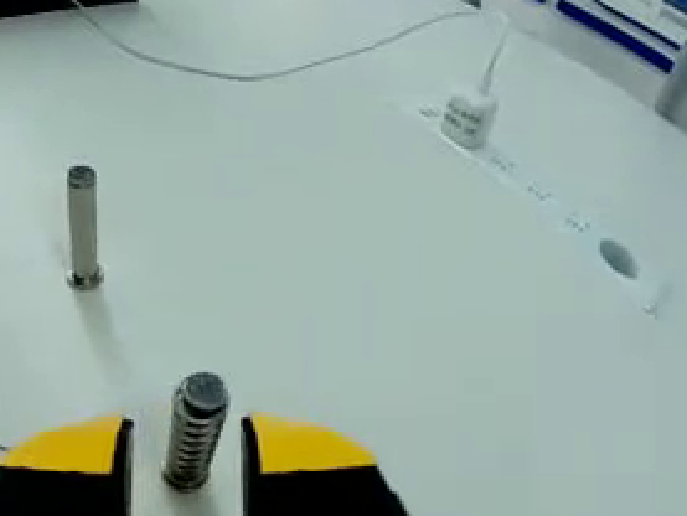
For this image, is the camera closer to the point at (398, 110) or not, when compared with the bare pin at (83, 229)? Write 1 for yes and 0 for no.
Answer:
0
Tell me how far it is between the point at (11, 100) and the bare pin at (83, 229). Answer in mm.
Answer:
~197 mm
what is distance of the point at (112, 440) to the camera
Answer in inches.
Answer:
~3.6 in
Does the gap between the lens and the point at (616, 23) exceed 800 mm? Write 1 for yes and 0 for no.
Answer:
1
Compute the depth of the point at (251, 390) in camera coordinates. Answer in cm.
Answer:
~20.0 cm
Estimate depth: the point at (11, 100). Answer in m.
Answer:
~0.302 m
